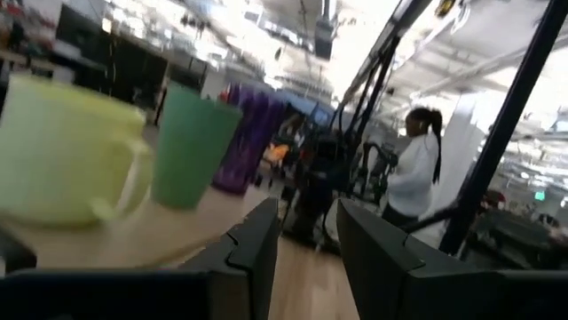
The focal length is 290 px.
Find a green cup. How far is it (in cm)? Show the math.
Location: (200, 121)
Endpoints: (162, 204), (205, 99)
Apparent size = √((205 − 162)² + (204 − 99)²) = 113 px
True size ≈ 12.4 cm
Distance = focal length × true size / apparent size = 290 × 12.4 / 113 = 31.8 cm
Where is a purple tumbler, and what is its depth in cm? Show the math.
Location: (261, 106)
Endpoints: (239, 193), (259, 90)
Apparent size = √((259 − 239)² + (193 − 90)²) = 105 px
True size ≈ 15.9 cm
Distance = focal length × true size / apparent size = 290 × 15.9 / 105 = 43.9 cm
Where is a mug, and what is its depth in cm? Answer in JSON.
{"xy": [75, 155], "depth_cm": 18.7}
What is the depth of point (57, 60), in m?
3.45
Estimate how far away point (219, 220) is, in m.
0.33
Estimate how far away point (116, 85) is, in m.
4.33
